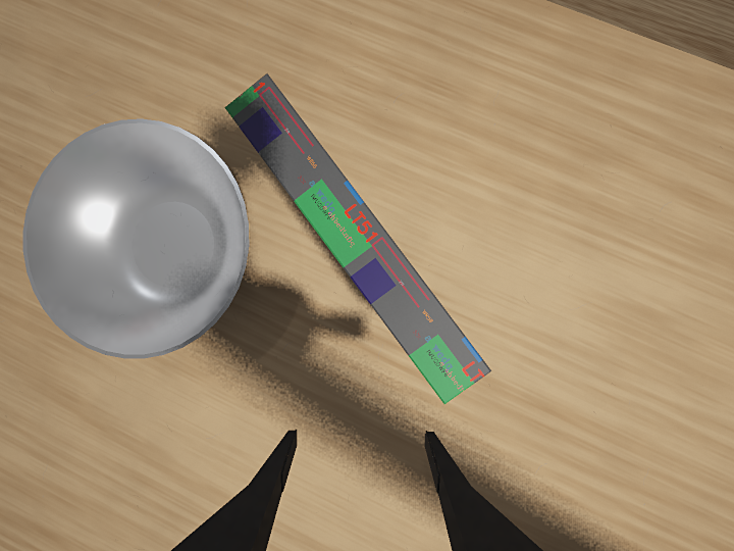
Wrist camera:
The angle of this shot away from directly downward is 4°.
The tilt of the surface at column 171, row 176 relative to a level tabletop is 36°.
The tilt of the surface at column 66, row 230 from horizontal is 52°.
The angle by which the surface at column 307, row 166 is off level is 0°.
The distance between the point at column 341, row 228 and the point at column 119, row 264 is 23.9 centimetres.
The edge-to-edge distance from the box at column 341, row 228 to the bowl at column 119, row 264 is 3.3 centimetres.
